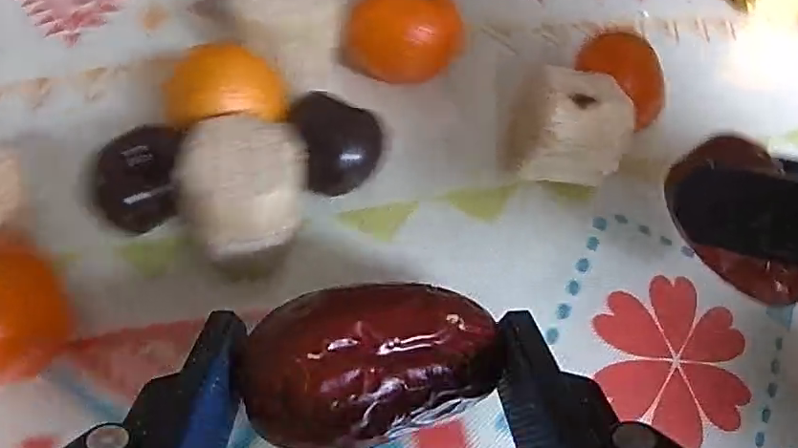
Q: Distance of the wrinkled dark red date at 374,369 relative to the patterned tablecloth at 661,369? Reply in plain English.
A: The distance separating the patterned tablecloth at 661,369 and the wrinkled dark red date at 374,369 is roughly 0.090 m.
Q: What's the biggest dimension of the wrinkled dark red date at 374,369? Reply in plain English.
A: The longest measurement of the wrinkled dark red date at 374,369 is around 0.050 m.
Q: Distance from camera: which is greater, the wrinkled dark red date at 374,369 or the patterned tablecloth at 661,369? Reply in plain English.
A: For the wrinkled dark red date at 374,369 versus the patterned tablecloth at 661,369, the deeper object is the patterned tablecloth.
